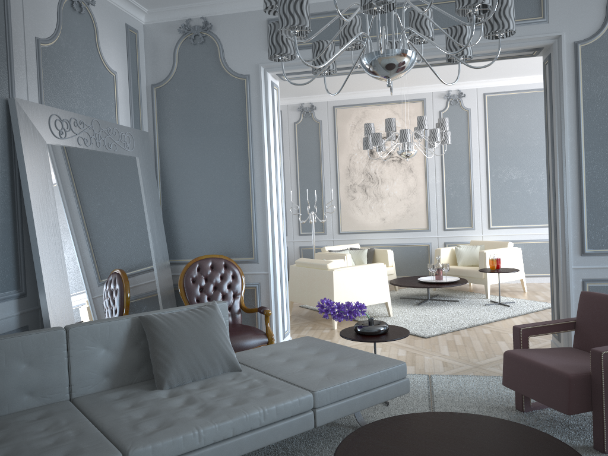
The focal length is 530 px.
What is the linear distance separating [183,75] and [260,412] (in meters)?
2.91

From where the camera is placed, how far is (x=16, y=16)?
2.84 metres

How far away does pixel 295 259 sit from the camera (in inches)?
305

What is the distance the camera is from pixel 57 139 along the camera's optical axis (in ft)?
9.93

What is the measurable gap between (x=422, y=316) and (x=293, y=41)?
3797 mm

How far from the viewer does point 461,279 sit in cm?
605

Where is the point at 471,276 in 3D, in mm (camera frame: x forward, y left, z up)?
(6213, -1973, -687)

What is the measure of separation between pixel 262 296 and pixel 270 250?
36 cm

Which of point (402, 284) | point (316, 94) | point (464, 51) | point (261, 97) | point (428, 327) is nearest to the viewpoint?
point (464, 51)

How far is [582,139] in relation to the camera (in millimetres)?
3533

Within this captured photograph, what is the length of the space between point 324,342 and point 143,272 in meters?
1.48

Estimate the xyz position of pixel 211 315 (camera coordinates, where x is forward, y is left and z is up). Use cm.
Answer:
(259, 46, -48)

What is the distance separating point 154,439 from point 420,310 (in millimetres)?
4097

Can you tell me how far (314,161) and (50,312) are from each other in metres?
5.28

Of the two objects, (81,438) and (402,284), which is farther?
(402,284)

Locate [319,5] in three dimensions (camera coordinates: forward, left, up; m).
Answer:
(3.89, -0.12, 1.58)

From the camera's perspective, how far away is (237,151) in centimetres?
406

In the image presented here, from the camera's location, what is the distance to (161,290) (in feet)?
12.9

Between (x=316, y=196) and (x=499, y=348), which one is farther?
(x=316, y=196)

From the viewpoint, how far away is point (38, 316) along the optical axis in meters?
2.92

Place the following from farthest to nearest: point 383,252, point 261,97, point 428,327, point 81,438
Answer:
1. point 383,252
2. point 428,327
3. point 261,97
4. point 81,438

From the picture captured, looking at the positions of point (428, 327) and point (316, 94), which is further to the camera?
point (316, 94)

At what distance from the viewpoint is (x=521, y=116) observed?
7027 mm
